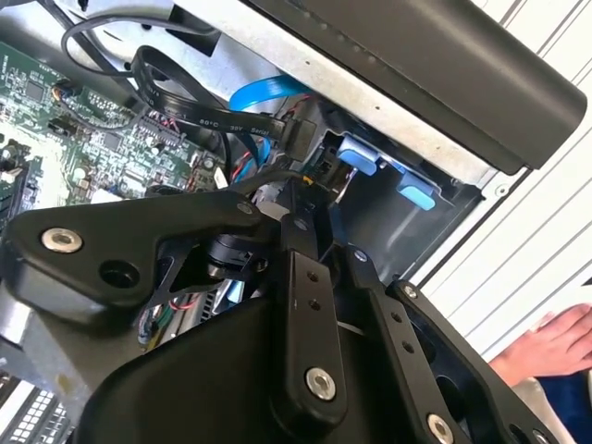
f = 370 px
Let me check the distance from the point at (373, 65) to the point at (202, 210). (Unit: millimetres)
72 mm
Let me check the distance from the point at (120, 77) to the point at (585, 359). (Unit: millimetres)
703 mm
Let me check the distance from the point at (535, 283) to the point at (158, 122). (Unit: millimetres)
402 mm
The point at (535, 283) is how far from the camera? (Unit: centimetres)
39 cm
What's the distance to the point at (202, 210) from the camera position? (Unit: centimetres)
10 cm
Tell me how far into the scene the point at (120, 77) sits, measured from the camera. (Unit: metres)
0.26 m
